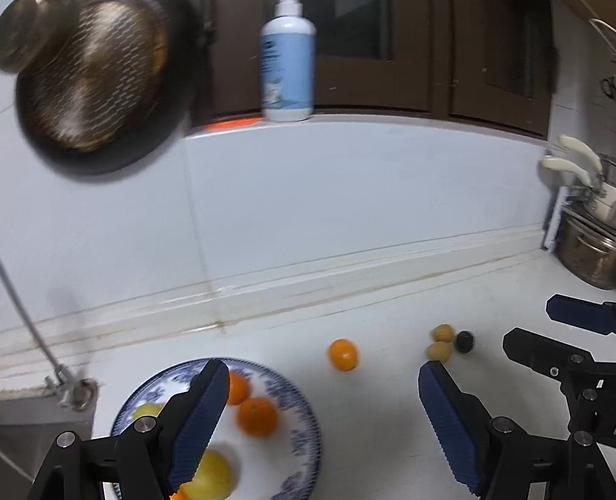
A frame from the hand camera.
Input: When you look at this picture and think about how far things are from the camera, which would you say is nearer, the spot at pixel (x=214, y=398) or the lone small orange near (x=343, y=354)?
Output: spot at pixel (x=214, y=398)
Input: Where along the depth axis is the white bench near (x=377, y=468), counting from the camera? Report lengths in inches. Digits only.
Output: 8.4
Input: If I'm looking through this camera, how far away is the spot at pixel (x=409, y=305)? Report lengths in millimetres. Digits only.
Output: 416
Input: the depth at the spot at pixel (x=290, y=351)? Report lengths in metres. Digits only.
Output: 0.350
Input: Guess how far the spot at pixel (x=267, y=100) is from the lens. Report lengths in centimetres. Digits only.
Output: 32.3
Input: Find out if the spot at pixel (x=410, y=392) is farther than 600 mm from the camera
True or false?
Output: False.
